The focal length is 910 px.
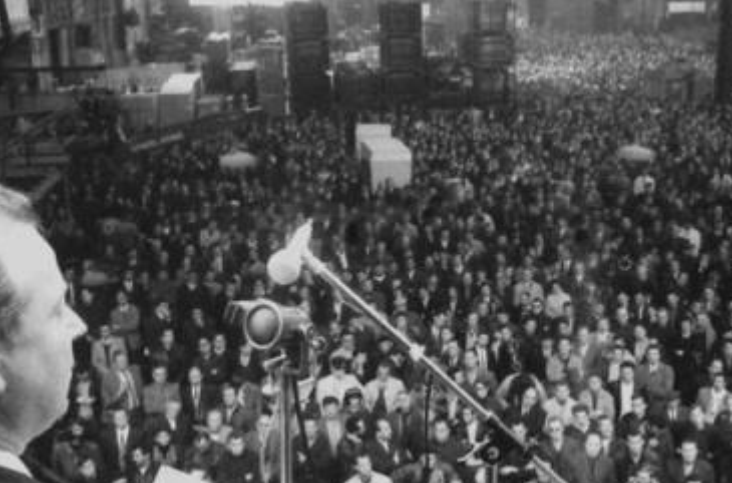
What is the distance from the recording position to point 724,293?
38.5ft

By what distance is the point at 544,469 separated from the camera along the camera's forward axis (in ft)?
7.71

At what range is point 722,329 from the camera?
10.8 m

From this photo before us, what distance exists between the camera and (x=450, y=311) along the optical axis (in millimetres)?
11122

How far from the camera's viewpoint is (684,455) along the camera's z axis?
796 centimetres

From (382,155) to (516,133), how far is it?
4852 millimetres

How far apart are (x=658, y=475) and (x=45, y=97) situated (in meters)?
18.3

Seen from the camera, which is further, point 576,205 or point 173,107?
point 173,107

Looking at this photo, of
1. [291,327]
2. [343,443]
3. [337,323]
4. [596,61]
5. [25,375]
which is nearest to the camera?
[25,375]

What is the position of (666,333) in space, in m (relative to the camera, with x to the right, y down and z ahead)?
(3.56, 1.09, 10.77)

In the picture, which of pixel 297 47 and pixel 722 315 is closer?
pixel 722 315

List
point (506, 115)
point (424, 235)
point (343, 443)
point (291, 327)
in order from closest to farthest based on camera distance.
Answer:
point (291, 327) → point (343, 443) → point (424, 235) → point (506, 115)

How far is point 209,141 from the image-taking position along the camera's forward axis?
20.5 m

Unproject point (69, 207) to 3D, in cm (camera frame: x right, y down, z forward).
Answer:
(-517, -60, 1573)

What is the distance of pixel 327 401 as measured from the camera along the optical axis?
27.8 ft

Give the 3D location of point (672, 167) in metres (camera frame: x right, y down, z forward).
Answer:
(5.78, -1.41, 17.05)

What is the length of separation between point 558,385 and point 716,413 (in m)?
1.56

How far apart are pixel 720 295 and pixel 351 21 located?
4041cm

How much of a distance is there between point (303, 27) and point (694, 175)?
13051 mm

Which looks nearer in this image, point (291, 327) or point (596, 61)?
point (291, 327)

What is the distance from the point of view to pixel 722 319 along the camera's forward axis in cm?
1090

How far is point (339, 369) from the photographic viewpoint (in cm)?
953

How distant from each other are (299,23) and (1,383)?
25.3 m
